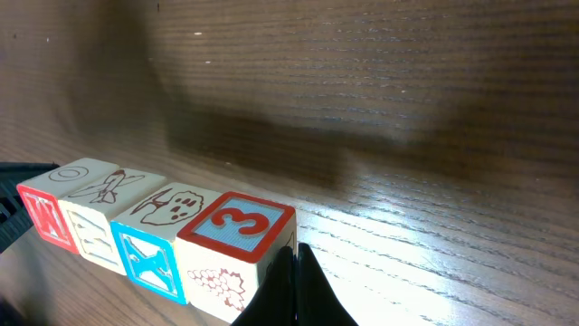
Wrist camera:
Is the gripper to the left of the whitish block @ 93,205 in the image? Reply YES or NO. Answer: NO
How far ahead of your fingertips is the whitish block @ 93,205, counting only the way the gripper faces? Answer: ~2 cm
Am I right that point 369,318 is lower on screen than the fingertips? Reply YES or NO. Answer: YES
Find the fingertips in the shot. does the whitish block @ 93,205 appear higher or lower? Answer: higher
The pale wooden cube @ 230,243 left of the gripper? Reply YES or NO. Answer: YES
